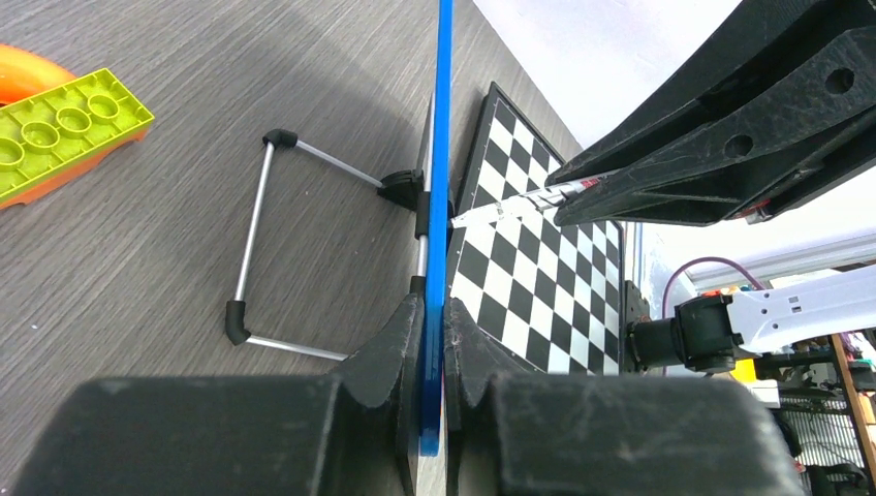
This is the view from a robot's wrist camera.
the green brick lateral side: Left
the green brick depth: 20.7 centimetres
